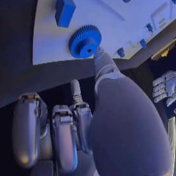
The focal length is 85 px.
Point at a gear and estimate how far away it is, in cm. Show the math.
Pixel: (84, 41)
Endpoints: (72, 55), (98, 29)
Size in pixels = sqrt((98 - 72)^2 + (55 - 29)^2) = 37 px
True size: about 5.7 cm
Depth = focal length * true size / size in pixels = 85 * 5.7 / 37 = 13.1 cm
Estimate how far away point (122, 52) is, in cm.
24.1
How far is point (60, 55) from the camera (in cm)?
14.0
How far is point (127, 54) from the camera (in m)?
0.323
